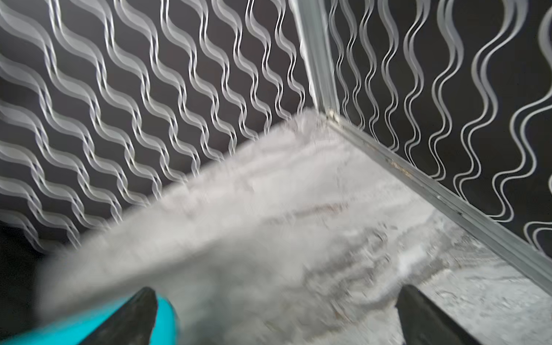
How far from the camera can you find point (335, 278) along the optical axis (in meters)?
0.28

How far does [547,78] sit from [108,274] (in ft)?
1.77

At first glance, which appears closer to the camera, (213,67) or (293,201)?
(293,201)

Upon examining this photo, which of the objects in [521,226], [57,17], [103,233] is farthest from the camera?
[103,233]

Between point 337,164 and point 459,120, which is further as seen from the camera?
point 337,164

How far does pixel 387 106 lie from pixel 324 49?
170 millimetres

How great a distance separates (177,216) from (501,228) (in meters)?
0.44

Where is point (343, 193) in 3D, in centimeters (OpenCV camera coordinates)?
(9.4, 2.6, 34.4)

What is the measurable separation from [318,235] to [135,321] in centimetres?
25.2

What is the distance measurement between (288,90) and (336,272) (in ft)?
1.18

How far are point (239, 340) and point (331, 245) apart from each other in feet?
0.45

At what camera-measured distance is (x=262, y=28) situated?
1.457 feet

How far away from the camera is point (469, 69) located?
0.22 metres

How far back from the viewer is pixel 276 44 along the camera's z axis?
0.46m

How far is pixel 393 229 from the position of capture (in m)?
0.29

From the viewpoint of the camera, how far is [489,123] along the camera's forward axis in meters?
0.23

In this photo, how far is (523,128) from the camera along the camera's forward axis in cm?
20.4

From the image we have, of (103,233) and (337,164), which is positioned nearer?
(337,164)

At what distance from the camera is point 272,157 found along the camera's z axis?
17.61 inches

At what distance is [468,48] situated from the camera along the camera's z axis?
21.4 centimetres

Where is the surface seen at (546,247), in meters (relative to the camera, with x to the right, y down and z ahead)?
(0.255, 0.066, 0.231)

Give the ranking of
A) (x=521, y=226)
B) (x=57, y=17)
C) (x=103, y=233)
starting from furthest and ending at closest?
(x=103, y=233), (x=57, y=17), (x=521, y=226)

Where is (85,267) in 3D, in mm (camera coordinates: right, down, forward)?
(-307, 142, 411)
